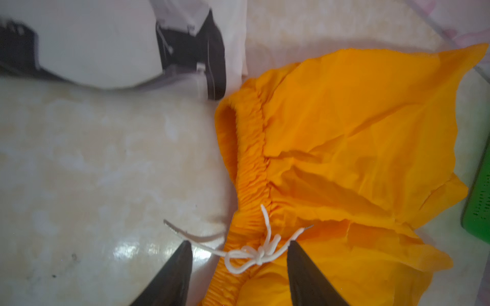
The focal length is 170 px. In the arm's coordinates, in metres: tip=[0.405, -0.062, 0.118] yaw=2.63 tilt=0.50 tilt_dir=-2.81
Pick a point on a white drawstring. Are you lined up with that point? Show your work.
White drawstring: at (254, 254)
Where the gripper would land: (204, 190)
Offset right in the picture: about 0.046 m
Offset up in the picture: about -0.060 m
Picture right, in the arm's axes = (cos(yaw), sin(yaw)) = (cos(2.63), sin(2.63)) = (-0.872, 0.490)
Picture up, in the arm's axes = (-sin(yaw), cos(yaw)) = (-0.490, -0.872)
Move = offset right * picture right + offset up * picture up = 0.046 * (-0.872, 0.490) + (-0.060) * (-0.490, -0.872) = (-0.011, 0.075) m
Goal = tip + move = (0.405, -0.062) + (-0.011, 0.075) = (0.394, 0.013) m
Distance to move = sqrt((-0.011)^2 + 0.075^2) = 0.076 m
Lined up (within 0.02 m)? 0.076 >= 0.02, so no
